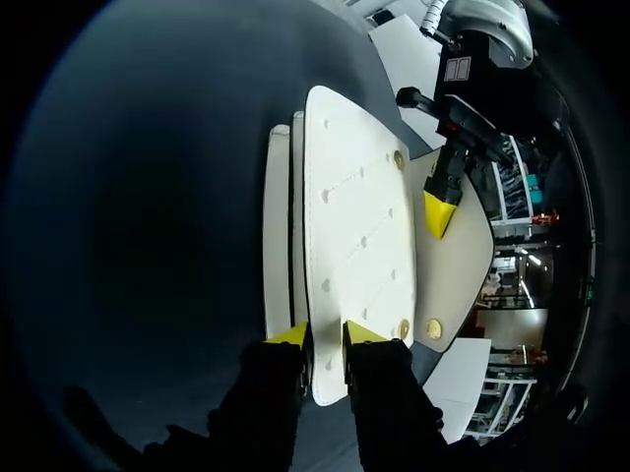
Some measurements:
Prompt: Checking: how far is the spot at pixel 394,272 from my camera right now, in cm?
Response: The spot at pixel 394,272 sits about 16.0 cm away.

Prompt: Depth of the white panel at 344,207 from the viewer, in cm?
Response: Looks like 12.5 cm.

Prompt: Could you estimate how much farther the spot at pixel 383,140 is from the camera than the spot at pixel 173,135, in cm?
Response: Approximately 6.8 cm.

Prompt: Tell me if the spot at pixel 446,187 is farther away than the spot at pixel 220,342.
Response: Yes.

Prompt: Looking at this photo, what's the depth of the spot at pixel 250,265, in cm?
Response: Estimated at 13.5 cm.

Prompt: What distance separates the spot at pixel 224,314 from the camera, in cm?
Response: The camera is 11.9 cm from the spot at pixel 224,314.

